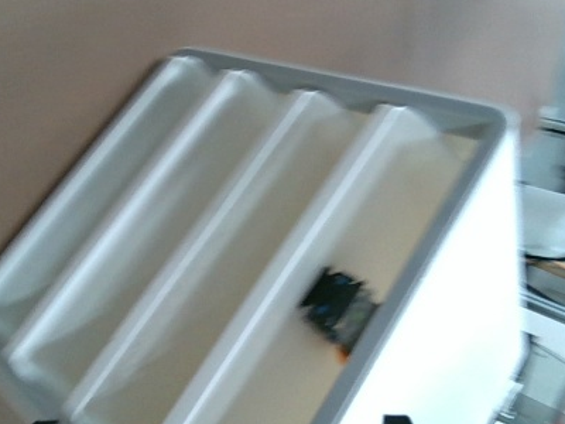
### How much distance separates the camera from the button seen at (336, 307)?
32.8 cm.

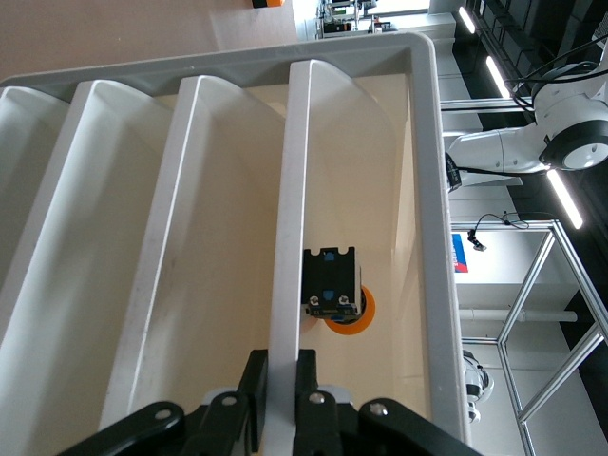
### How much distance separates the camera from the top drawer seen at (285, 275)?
15.4 cm.

